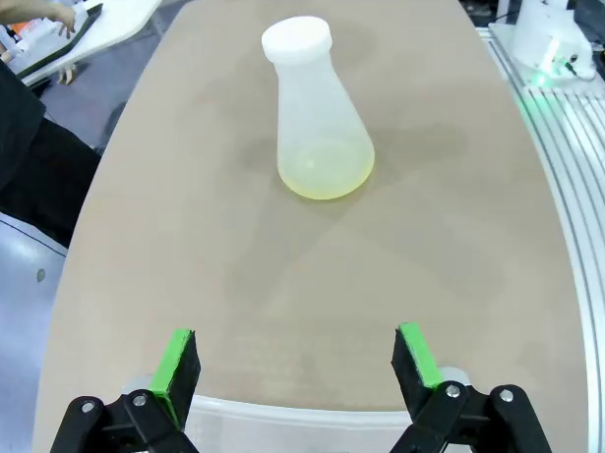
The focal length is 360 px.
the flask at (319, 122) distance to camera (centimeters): 29.5
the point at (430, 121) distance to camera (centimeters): 39.3
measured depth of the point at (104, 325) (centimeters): 34.3
